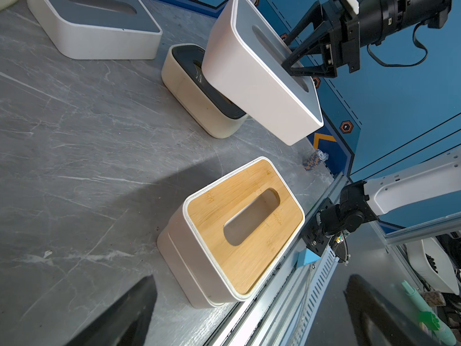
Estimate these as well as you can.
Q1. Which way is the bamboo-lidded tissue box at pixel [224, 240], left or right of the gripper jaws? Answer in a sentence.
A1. The side of the gripper that the bamboo-lidded tissue box at pixel [224, 240] is on is the left.

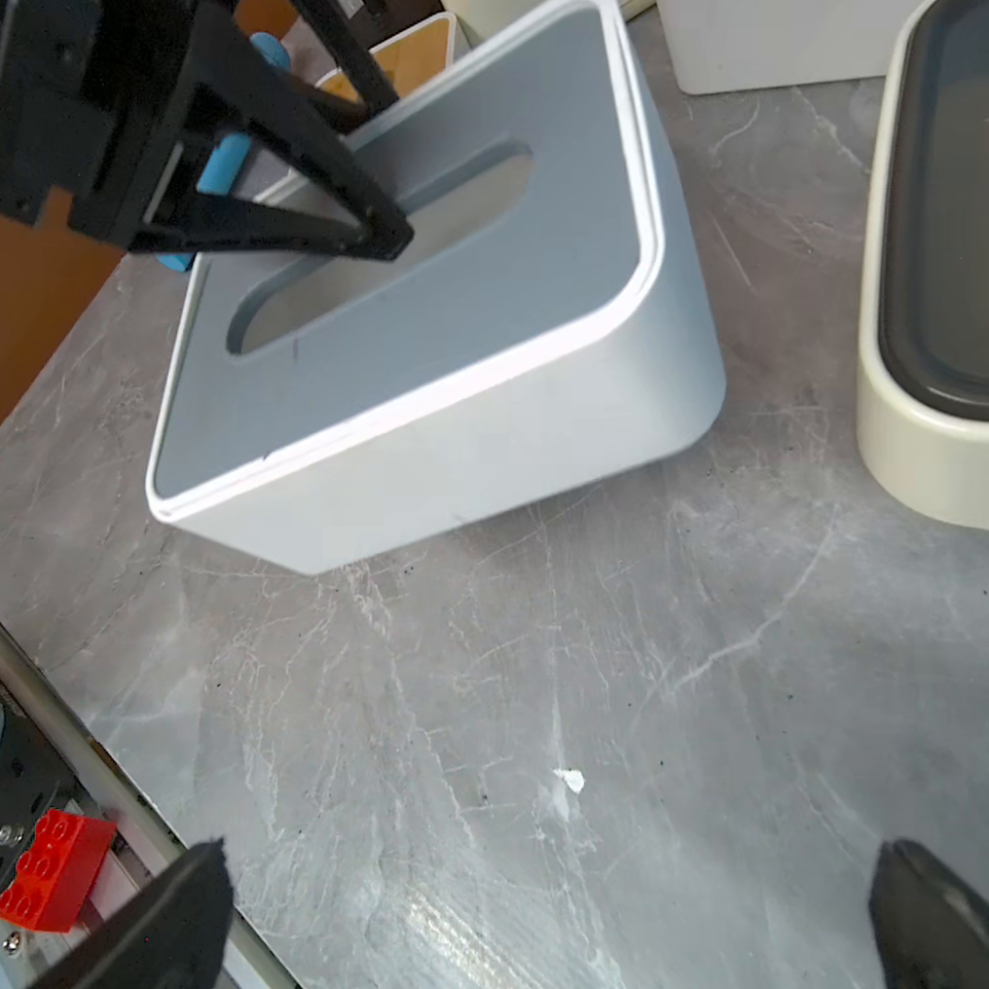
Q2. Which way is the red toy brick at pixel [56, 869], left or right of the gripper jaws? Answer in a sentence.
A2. The side of the gripper that the red toy brick at pixel [56, 869] is on is the left.

